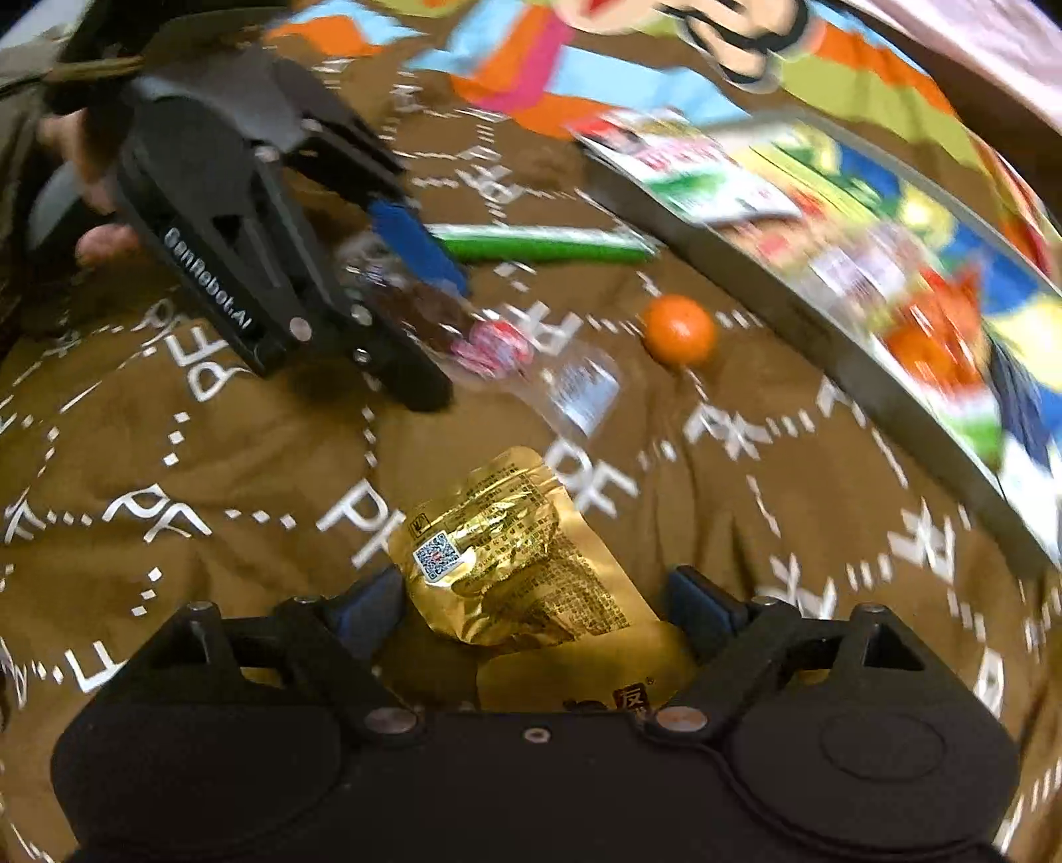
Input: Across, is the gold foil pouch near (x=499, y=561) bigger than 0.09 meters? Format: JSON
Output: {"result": false}
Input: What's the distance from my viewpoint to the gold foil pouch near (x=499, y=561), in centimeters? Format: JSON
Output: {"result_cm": 12.3}
